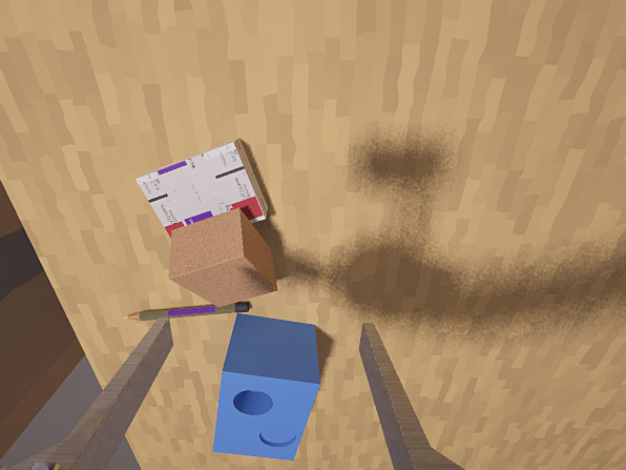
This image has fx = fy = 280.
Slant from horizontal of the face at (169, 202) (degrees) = 0
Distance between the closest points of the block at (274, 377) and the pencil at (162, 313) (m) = 0.006
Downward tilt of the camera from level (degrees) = 64
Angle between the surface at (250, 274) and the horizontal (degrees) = 32
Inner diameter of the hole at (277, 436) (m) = 0.037
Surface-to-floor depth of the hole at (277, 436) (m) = 0.004
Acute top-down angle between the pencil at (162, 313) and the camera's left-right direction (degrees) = 5
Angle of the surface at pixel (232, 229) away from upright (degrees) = 32
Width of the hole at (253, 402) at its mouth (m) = 0.037
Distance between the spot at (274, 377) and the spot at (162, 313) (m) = 0.139
